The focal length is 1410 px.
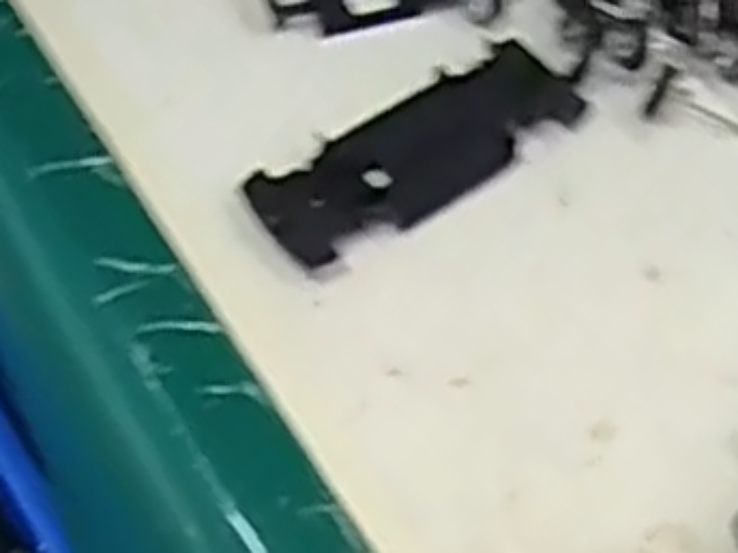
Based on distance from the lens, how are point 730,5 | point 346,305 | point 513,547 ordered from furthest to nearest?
point 730,5 → point 346,305 → point 513,547

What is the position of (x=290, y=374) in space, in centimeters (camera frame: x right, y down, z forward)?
(-2.4, 3.0, 44.5)

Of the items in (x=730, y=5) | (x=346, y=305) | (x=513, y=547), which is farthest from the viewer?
(x=730, y=5)

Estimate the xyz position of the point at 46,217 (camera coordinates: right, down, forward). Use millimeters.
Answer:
(-112, -21, 492)

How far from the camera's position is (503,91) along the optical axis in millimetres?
506

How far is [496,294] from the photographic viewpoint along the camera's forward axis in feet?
1.519

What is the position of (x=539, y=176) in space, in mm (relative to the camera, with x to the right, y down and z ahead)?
(60, -35, 491)

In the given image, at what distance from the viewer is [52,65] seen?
51.4cm

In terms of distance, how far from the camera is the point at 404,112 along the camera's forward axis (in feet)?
1.650

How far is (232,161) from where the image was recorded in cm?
48.1

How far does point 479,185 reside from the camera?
0.487 meters

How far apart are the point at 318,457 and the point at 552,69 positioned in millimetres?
180

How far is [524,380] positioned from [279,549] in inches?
3.65

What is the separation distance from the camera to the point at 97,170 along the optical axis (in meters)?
0.488

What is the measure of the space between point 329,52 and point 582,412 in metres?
0.171

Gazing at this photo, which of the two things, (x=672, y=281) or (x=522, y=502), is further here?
(x=672, y=281)

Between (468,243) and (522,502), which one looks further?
(468,243)

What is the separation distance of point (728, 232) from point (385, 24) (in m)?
0.150

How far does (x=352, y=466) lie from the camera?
42.6cm

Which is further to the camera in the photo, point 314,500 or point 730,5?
point 730,5

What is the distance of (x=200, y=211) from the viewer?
473 millimetres

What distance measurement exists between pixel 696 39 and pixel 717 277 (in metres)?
0.104

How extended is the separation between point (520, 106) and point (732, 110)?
0.259 feet
